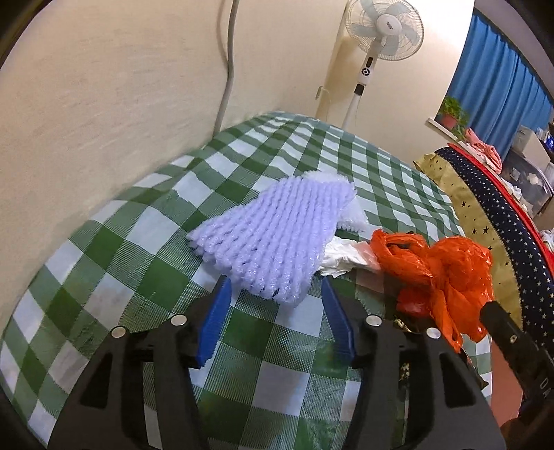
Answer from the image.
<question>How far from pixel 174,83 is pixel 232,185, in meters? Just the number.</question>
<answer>0.128</answer>
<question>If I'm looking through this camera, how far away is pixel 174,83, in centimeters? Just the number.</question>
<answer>16.1</answer>
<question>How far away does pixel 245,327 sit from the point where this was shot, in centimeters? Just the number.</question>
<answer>12.0</answer>
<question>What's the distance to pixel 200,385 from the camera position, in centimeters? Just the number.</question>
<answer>8.3</answer>
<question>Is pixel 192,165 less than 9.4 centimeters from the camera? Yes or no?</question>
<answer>No</answer>
